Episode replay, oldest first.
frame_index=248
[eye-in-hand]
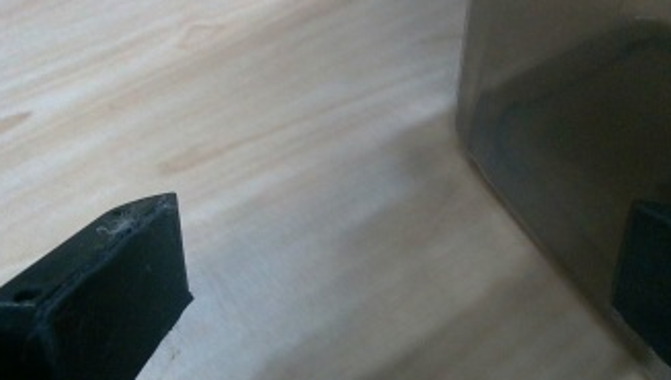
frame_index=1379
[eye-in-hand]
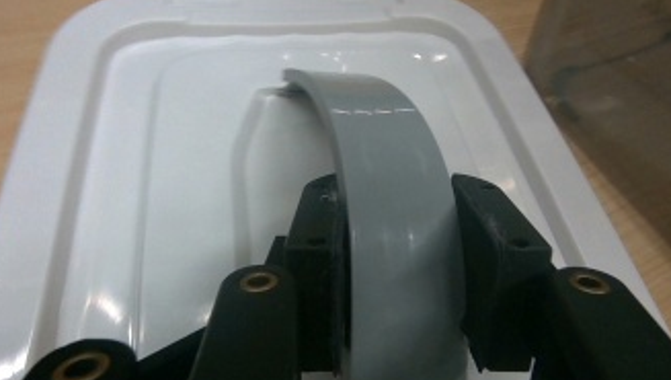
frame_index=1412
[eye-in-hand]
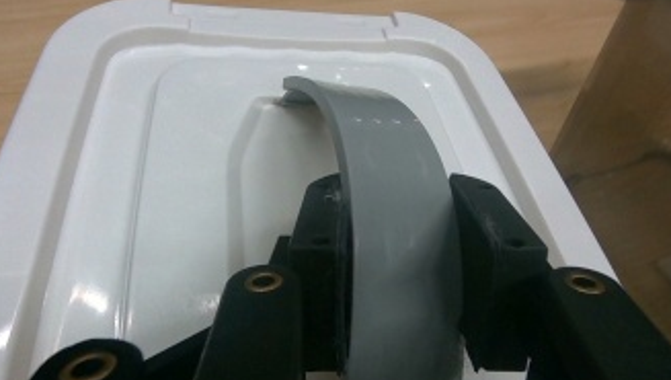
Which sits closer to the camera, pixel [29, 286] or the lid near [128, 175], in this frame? Pixel [29, 286]
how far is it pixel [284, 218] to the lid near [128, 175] 4.7 cm
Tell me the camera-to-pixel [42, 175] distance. 11.5 cm
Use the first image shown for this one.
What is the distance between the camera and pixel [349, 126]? 17.1 cm
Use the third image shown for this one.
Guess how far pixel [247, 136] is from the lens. 15.6 cm
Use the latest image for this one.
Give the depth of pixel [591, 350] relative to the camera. 5.4 cm
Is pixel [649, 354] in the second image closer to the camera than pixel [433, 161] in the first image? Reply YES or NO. YES
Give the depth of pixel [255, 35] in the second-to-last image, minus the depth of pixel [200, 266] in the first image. 4.3 cm
